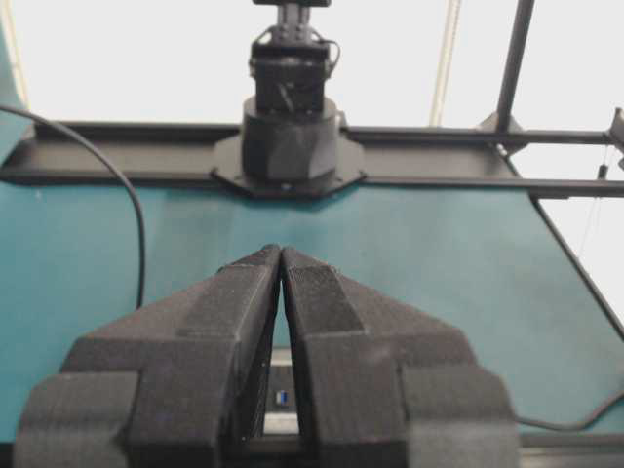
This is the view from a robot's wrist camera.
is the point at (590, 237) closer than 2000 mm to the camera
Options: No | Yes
Yes
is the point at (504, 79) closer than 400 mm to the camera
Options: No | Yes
No
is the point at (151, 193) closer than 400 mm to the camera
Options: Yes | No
No
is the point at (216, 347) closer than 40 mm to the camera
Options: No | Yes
No
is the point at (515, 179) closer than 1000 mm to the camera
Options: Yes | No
Yes
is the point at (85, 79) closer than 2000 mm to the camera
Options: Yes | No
Yes
